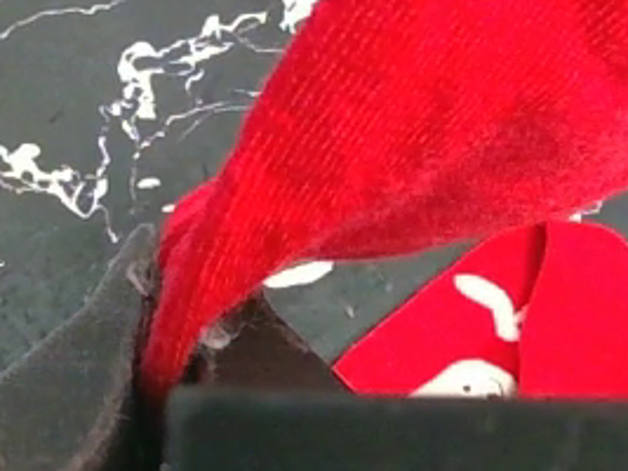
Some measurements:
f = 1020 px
proximity winner pixel column 346, row 201 vs pixel column 466, row 354: pixel column 346, row 201
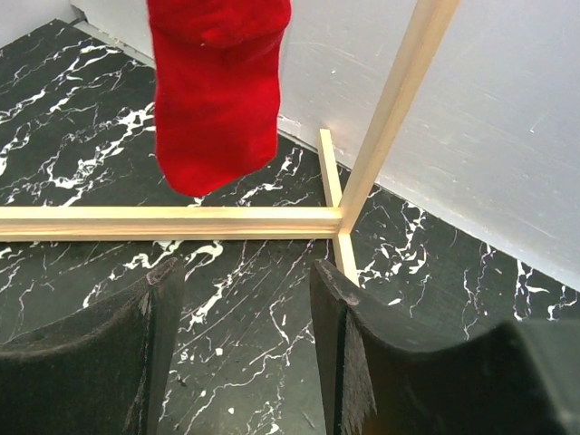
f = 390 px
proximity winner pixel column 101, row 372 vs pixel column 407, row 139: pixel column 101, row 372
